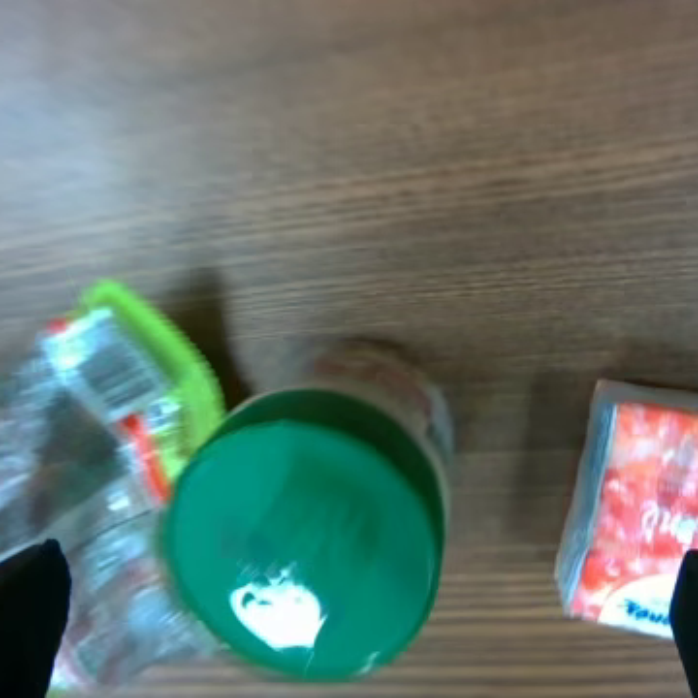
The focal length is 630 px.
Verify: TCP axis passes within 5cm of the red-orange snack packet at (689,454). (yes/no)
No

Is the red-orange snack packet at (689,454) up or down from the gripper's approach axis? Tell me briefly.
Move down.

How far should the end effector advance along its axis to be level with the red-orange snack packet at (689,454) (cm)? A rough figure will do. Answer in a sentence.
Along the gripper's pointing direction, the red-orange snack packet at (689,454) lies ahead of the fingertips by 8cm.

